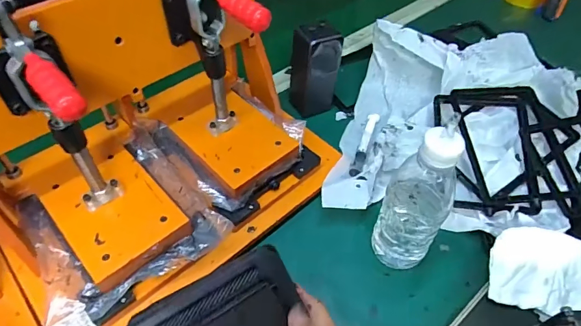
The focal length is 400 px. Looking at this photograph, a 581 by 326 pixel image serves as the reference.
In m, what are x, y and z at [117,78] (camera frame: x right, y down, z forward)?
(-0.171, -0.083, 0.395)

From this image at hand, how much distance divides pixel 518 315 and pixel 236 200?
12.51 inches

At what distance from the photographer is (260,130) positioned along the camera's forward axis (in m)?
0.501

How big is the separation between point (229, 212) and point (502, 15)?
2.317 ft

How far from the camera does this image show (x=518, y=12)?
0.825 metres

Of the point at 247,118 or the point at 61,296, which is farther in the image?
the point at 247,118

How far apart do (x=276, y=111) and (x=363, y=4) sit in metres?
0.550

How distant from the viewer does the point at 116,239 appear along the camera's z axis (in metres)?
0.399

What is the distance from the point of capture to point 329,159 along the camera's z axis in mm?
532

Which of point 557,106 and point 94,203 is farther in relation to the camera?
point 557,106

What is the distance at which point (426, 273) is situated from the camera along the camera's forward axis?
1.469 ft

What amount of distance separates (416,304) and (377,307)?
0.042 m

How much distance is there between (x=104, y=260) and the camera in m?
0.383

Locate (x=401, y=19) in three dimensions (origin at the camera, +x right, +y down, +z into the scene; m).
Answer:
(0.210, -0.272, 0.754)

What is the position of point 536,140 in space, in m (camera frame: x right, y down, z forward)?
(0.326, -0.030, 0.530)

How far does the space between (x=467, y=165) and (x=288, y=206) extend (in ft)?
0.766

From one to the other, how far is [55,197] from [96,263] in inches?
4.04

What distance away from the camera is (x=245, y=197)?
0.453m

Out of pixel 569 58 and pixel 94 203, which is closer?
pixel 94 203

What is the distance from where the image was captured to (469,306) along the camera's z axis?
420 millimetres

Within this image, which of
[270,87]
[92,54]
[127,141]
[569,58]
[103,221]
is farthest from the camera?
[569,58]

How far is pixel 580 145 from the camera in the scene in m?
0.521

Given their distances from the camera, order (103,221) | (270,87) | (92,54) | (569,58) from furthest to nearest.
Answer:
(569,58) > (270,87) > (103,221) > (92,54)
